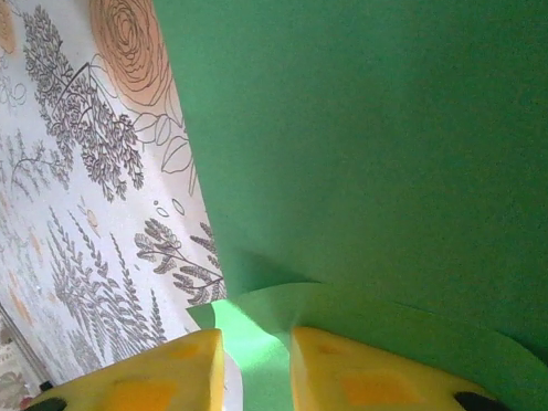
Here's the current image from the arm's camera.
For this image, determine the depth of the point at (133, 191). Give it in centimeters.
13.2 cm.

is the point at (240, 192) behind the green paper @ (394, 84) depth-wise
Yes.

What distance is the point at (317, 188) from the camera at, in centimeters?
7.5 cm.

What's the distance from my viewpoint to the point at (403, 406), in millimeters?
63 mm.

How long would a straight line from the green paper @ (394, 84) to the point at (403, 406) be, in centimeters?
4.5 cm.

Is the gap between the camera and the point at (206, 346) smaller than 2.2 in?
No.

